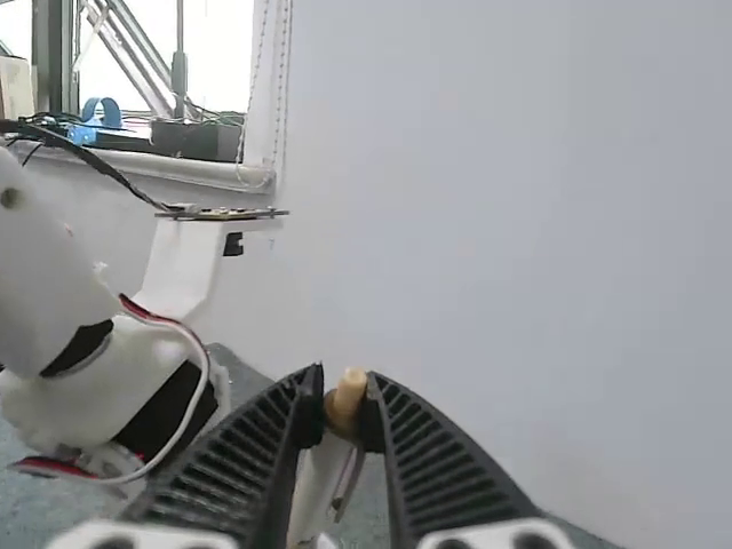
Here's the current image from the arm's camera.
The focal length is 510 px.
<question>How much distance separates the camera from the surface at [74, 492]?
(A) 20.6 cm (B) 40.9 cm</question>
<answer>(B)</answer>
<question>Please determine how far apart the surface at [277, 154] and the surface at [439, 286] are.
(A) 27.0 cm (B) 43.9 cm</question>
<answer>(A)</answer>
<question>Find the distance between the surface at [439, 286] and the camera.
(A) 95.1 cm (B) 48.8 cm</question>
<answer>(B)</answer>
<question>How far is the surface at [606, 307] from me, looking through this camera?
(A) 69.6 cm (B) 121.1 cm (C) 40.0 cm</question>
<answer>(C)</answer>
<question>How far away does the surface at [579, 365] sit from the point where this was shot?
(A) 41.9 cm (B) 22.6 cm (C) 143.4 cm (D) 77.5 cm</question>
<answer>(A)</answer>
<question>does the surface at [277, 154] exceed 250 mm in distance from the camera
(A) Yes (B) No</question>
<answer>(A)</answer>
